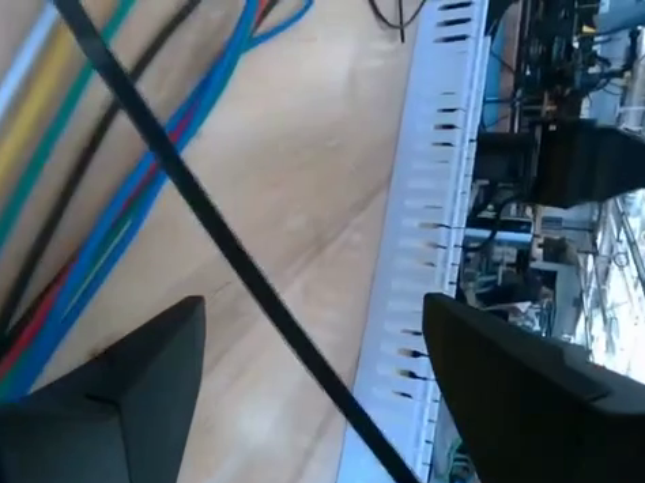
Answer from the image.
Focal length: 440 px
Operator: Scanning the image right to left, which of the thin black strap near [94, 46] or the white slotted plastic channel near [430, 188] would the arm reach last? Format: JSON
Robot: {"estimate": "the thin black strap"}
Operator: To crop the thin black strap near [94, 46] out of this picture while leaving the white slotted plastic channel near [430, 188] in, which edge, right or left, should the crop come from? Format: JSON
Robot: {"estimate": "left"}
